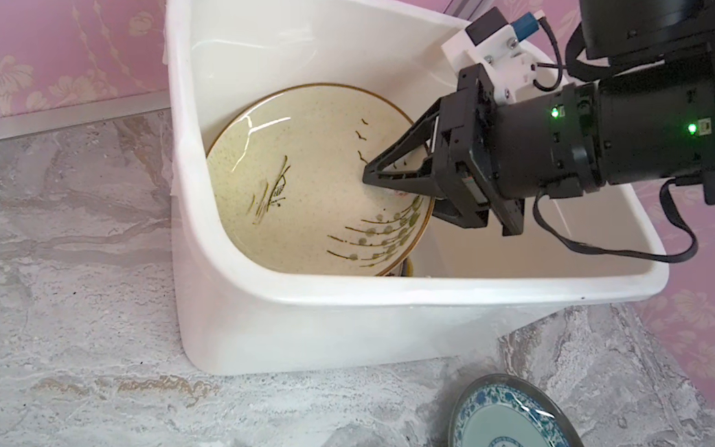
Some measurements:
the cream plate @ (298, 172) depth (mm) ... 375
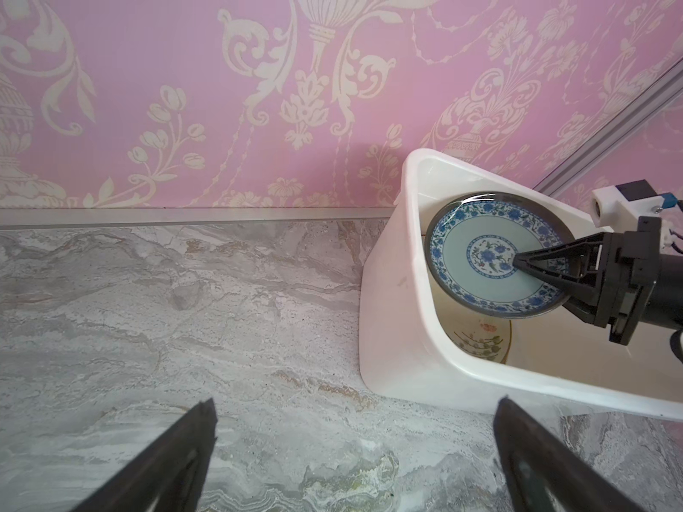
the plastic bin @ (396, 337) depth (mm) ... 254
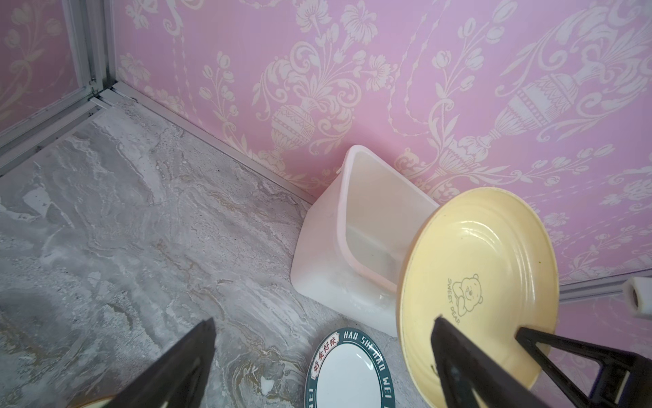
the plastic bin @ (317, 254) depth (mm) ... 333
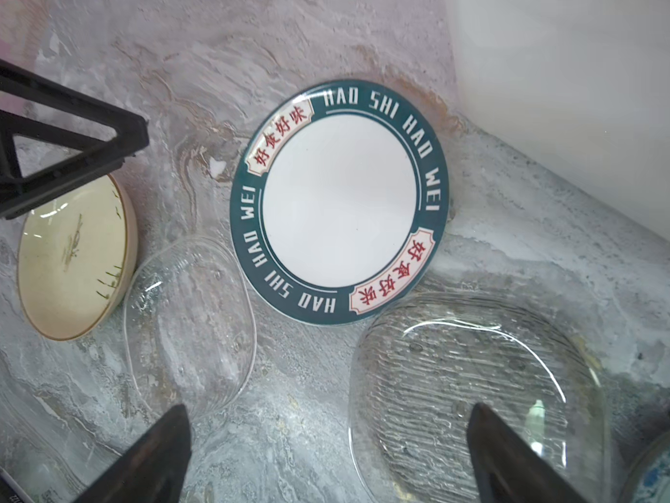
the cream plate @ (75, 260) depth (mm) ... 367
